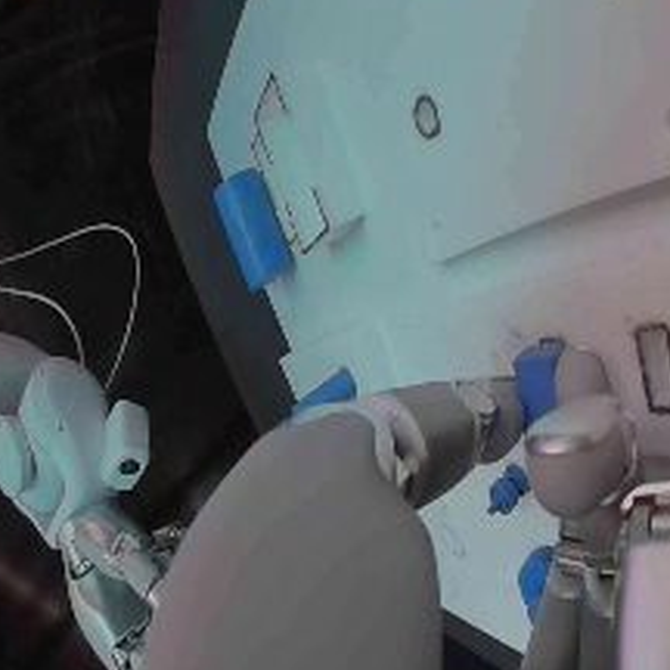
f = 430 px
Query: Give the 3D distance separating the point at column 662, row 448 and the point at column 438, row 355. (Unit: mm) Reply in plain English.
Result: The point at column 662, row 448 and the point at column 438, row 355 are 106 mm apart.
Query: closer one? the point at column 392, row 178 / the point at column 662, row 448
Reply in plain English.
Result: Of the point at column 392, row 178 and the point at column 662, row 448, the one in front from the camera's view is the point at column 662, row 448.
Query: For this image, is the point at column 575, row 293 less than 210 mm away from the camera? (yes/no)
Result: Yes.
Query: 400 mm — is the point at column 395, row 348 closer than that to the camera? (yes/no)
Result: Yes.
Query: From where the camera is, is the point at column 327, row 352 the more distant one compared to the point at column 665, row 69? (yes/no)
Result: Yes.
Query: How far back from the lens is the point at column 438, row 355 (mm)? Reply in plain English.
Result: The camera's distance to the point at column 438, row 355 comes out to 189 mm.
